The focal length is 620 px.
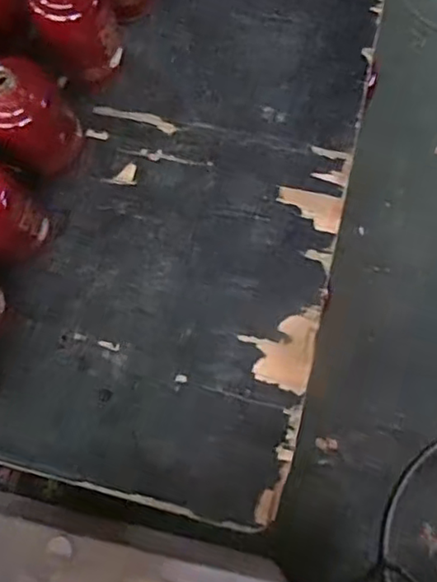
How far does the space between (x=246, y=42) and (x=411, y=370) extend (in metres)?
0.579

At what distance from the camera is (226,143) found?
28.01 inches

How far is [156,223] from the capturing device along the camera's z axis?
2.295 feet

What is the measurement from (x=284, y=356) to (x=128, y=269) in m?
0.195

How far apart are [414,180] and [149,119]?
1.781 feet

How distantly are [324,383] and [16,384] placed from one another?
49.8 centimetres

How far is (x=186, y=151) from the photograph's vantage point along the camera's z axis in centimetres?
71.1

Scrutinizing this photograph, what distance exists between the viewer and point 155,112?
2.344ft

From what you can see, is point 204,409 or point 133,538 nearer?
point 204,409

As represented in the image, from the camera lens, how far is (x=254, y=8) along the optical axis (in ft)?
2.407

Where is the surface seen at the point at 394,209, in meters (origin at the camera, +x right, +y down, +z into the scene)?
(0.302, -0.141, 1.050)

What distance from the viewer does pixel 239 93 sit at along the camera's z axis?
715 millimetres

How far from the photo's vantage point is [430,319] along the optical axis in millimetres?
1025

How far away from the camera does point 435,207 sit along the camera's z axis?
3.478ft

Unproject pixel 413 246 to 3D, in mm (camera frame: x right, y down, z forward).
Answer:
(331, -78, 1052)

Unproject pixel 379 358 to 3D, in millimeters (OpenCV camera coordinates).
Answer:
(255, 102, 1007)

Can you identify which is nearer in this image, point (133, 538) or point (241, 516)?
point (241, 516)

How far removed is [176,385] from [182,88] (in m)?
0.343

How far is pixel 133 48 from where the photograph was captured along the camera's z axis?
719 millimetres

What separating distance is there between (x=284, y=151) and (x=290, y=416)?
293mm
